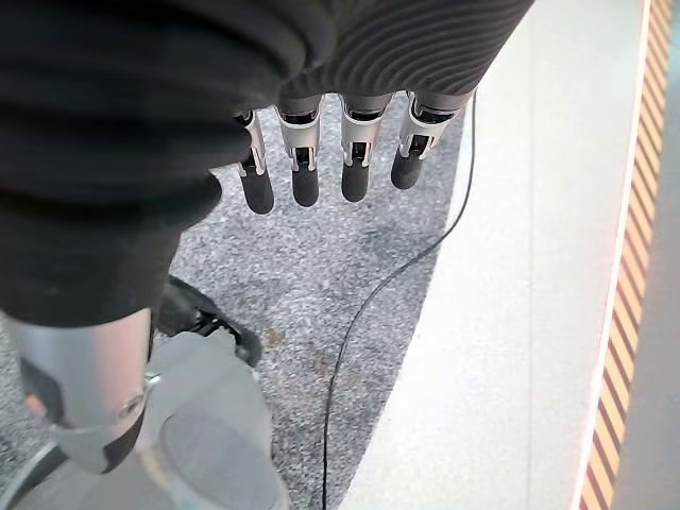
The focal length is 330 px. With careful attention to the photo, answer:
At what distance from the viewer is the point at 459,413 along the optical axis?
1.864 feet

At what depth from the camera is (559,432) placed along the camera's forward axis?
2.000 feet

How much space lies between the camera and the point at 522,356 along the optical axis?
615 millimetres

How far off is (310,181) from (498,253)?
0.58 metres

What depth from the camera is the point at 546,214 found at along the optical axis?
0.68 meters

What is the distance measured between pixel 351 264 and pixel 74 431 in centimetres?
49.0

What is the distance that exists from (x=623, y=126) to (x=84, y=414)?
1.11m

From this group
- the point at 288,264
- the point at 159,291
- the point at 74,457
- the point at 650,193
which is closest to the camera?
the point at 159,291

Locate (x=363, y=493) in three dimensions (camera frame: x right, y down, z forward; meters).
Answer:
(0.059, 0.343, 0.519)

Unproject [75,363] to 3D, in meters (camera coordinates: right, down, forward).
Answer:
(-0.051, 0.019, 0.068)

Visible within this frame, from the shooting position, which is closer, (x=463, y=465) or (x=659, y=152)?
(x=463, y=465)

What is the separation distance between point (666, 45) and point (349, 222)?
1081mm

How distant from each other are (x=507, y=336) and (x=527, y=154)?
0.38 meters

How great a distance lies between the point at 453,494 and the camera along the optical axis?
1.821 feet

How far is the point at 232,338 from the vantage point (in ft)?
1.41

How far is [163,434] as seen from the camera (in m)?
0.14

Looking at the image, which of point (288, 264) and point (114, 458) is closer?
point (114, 458)

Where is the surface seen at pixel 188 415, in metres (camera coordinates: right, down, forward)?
(-0.066, 0.069, 0.161)

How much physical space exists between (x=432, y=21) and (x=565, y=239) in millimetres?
771

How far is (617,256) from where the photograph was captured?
0.71 m

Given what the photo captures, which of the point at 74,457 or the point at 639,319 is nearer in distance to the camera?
the point at 74,457

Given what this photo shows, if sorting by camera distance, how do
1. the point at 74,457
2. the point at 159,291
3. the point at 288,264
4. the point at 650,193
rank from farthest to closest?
the point at 650,193 → the point at 288,264 → the point at 74,457 → the point at 159,291

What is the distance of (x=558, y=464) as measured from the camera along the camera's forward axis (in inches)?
23.59
